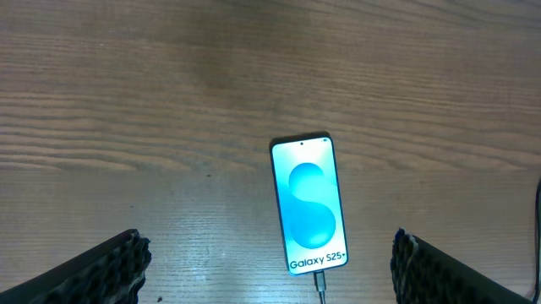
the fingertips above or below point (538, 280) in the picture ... Above.
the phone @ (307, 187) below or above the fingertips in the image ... Above.
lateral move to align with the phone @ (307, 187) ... Right by 4 cm.
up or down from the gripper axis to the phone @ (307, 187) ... Down.
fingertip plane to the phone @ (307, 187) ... 20 cm.
